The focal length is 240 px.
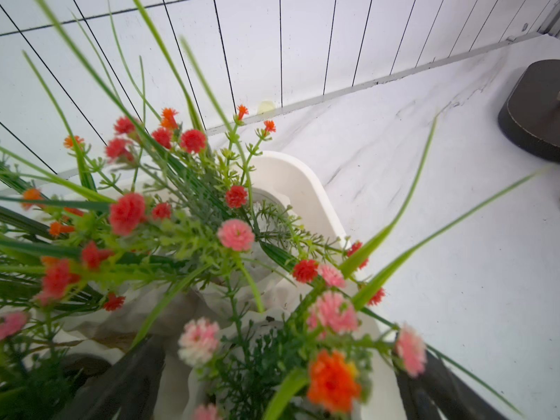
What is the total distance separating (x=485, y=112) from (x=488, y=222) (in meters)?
0.186

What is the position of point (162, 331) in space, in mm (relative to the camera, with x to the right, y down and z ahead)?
(-83, 80, 164)

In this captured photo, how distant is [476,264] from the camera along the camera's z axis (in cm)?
22.5

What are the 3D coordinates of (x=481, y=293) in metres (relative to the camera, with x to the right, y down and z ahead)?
(0.176, 0.069, 0.211)

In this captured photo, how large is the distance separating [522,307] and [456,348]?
7.3cm

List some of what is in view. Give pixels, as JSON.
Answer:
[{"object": "white pot", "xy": [379, 393]}]

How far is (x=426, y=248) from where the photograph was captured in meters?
0.233

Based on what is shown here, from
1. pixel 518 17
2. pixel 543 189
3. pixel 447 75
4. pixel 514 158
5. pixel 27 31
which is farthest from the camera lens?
pixel 518 17

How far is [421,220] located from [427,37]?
13.18 inches

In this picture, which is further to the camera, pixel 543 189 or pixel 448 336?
pixel 543 189

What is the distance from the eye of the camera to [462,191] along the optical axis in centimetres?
26.9

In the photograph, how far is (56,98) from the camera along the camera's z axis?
10.08 inches

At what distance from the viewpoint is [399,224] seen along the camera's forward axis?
24.7 cm

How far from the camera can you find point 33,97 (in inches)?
9.73

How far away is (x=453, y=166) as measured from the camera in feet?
0.949

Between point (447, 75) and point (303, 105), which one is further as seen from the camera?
point (447, 75)

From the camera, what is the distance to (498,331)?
0.641 feet

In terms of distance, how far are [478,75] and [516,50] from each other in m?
0.120
